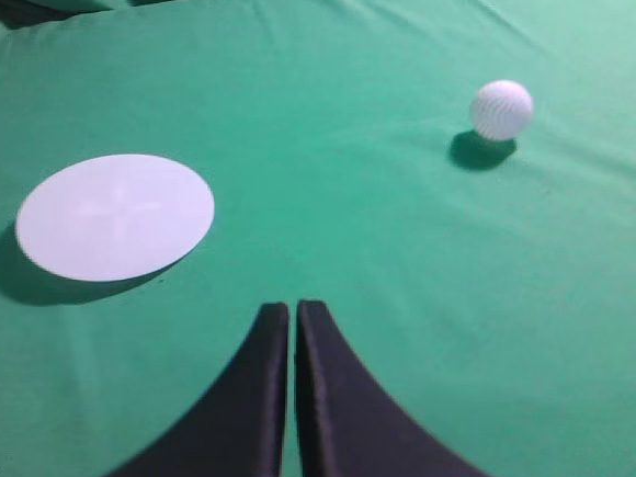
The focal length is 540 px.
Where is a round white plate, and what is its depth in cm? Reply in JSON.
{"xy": [111, 218], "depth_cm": 33.8}
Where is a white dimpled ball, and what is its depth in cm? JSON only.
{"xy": [502, 104], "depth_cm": 35.2}
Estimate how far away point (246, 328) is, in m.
0.274
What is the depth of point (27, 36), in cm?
59.7
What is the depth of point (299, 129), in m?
0.411
